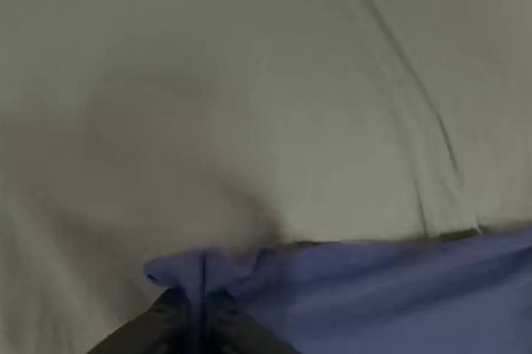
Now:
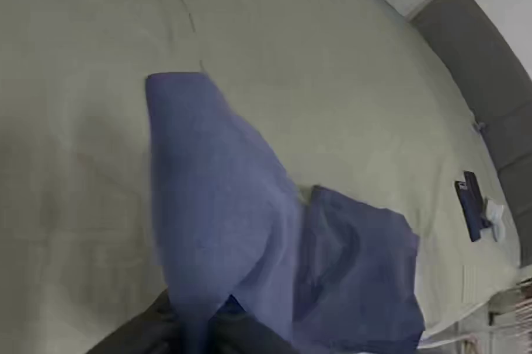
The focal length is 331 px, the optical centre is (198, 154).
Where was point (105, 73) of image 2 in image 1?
out of view
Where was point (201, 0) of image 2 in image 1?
[437, 67]
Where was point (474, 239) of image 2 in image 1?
out of view
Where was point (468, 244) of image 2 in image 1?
out of view
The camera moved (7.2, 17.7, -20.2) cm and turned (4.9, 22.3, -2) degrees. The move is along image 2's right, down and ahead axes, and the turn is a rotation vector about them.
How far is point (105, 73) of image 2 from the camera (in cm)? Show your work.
Match in image 1: out of view, so can't triangulate
Depth by eye ≈ 29.0 cm
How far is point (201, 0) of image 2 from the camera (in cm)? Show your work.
Match in image 1: (437, 67)
Lens distortion: too large to triangulate
Depth by eye ≈ 42.2 cm
